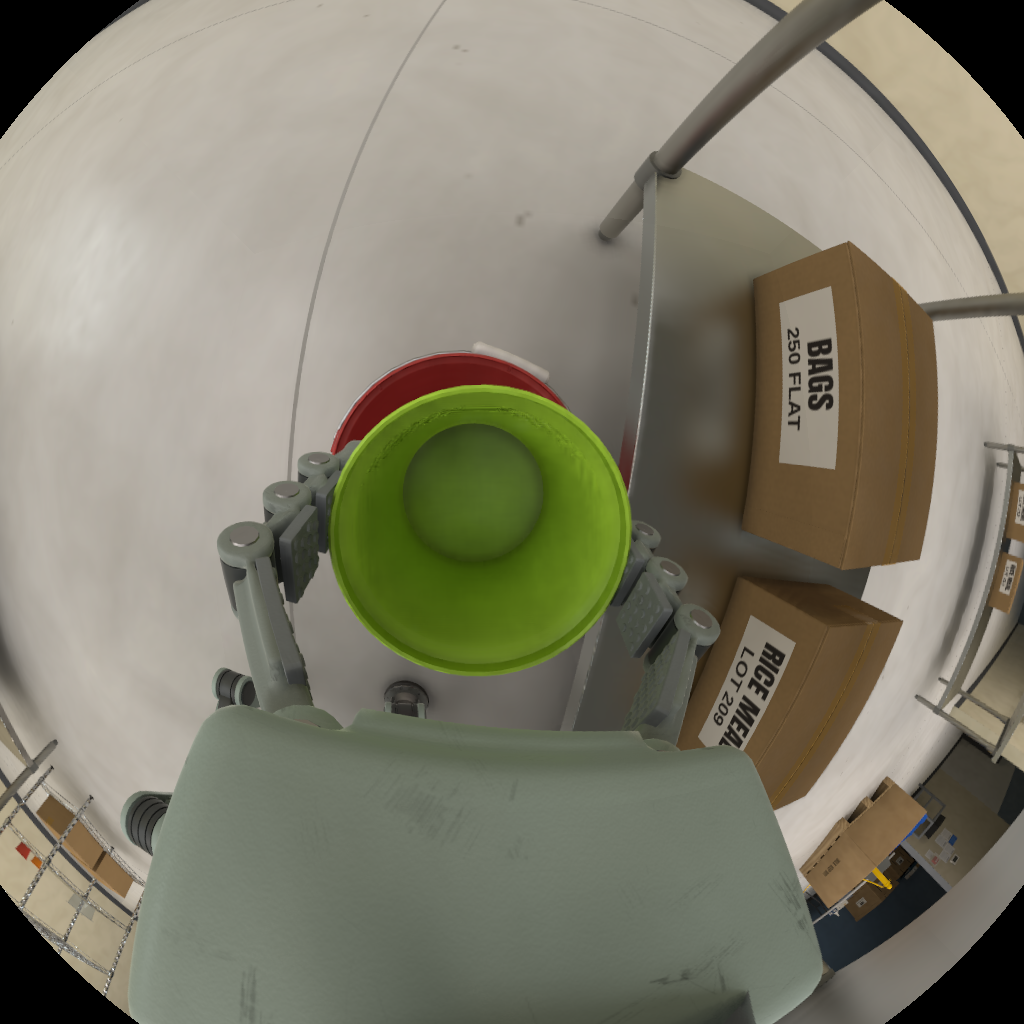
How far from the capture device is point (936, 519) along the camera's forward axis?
94.9cm

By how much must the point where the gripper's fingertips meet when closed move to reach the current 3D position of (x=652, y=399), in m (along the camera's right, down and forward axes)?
(0.174, -0.125, 0.258)

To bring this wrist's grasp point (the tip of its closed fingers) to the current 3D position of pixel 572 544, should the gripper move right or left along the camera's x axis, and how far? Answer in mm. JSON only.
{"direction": "right", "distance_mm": 37}

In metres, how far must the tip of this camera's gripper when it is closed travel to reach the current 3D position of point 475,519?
0.06

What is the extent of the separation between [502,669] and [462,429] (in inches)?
4.69

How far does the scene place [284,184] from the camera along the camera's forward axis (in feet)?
1.53

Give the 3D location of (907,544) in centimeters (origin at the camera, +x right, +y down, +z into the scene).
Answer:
(52.2, 4.3, 30.8)

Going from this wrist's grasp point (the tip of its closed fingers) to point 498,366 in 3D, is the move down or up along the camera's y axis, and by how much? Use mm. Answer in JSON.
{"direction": "up", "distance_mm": 146}

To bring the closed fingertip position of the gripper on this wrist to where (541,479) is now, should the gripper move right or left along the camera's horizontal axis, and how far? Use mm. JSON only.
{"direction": "right", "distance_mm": 27}

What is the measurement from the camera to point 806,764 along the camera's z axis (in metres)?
0.37

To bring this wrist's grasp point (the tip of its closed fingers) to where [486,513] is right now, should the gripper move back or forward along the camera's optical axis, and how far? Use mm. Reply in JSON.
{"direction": "forward", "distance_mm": 54}

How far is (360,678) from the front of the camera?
693 millimetres

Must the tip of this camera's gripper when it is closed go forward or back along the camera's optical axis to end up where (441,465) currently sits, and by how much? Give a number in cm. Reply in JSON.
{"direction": "forward", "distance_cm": 4.5}

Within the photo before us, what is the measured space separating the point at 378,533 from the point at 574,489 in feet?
0.27

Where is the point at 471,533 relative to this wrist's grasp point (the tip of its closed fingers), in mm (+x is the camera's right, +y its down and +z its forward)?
(-10, 16, 56)

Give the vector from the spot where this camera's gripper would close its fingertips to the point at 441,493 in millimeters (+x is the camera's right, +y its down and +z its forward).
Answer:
(-25, -5, 49)

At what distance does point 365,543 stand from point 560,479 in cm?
8.9

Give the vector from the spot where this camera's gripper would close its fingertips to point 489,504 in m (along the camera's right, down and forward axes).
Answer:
(0.000, 0.000, 0.054)

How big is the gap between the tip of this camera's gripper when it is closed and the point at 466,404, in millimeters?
45

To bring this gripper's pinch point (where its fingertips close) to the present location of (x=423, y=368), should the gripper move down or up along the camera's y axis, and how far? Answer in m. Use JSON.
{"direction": "up", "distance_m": 0.143}
